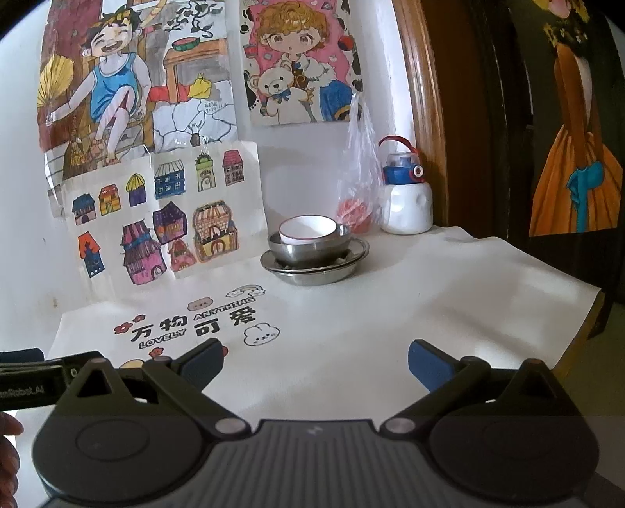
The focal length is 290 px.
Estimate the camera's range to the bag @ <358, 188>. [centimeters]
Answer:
Close to 52.6 centimeters.
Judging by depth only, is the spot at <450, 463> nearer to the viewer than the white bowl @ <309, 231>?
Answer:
yes
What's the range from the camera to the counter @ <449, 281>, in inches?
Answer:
Roughly 14.0 inches from the viewpoint.
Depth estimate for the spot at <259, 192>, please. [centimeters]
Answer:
About 52.7 centimeters.
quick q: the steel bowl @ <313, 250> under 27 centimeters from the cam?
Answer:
no
